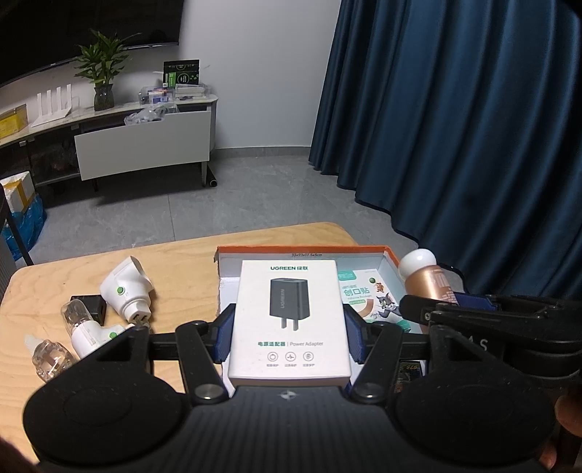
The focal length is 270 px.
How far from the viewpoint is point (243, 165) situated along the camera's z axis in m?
1.56

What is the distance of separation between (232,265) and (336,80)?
1.43 meters

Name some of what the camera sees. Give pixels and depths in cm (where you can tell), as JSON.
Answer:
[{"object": "cartoon plaster pack", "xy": [367, 299], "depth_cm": 28.4}, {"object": "orange-rimmed open box", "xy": [302, 249], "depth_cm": 32.4}, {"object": "small clear bottle", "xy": [49, 357]}, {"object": "small black block", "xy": [89, 307]}, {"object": "white UGREEN power adapter box", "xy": [288, 316]}, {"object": "wooden table", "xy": [54, 283]}]

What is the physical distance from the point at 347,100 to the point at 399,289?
1346 mm

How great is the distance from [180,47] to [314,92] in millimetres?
869

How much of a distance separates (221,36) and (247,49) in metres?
0.17

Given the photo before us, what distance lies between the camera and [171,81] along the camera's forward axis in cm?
108.8

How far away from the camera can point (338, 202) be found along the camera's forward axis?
1.36 meters

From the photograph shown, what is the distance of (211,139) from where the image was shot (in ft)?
3.73

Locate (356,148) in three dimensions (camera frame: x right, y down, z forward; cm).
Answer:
(35.0, -52.9, 134.9)

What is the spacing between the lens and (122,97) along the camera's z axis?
107.6cm

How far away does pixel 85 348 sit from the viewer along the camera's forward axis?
6.62 inches

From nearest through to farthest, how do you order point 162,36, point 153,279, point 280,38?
point 153,279, point 162,36, point 280,38

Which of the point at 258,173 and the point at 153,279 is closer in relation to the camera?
the point at 153,279

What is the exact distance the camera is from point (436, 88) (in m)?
0.85

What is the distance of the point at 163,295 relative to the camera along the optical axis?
28.6 cm

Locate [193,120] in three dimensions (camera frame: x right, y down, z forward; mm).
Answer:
(-402, -522, 972)

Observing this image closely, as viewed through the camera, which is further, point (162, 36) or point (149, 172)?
point (149, 172)
